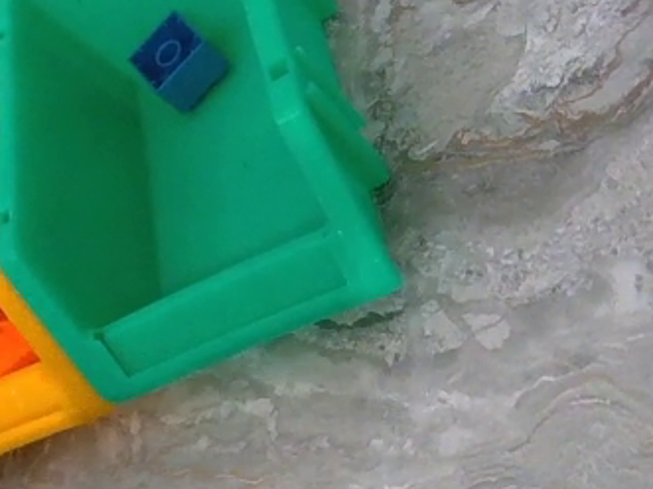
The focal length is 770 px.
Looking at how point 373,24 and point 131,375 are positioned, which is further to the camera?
point 373,24

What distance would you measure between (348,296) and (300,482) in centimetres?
7.2

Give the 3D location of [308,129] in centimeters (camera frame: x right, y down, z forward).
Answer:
(-0.5, -3.4, 22.7)

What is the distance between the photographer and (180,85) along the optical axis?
34.1 cm

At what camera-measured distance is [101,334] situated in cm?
27.2

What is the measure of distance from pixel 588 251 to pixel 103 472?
0.687 feet

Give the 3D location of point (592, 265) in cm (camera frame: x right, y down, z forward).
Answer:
(8.6, 0.7, 24.6)

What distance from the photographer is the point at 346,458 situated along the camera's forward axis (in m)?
0.265

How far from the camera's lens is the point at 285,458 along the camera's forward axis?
10.89 inches

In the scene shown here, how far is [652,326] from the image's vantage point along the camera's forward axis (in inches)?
9.06

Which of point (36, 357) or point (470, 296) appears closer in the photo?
point (470, 296)

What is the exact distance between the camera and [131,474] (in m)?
0.308

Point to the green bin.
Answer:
(322,211)

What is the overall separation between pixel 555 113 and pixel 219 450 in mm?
175

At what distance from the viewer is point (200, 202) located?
335mm

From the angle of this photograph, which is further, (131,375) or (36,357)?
(36,357)

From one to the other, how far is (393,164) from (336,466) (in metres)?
0.115

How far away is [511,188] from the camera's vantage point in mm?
269
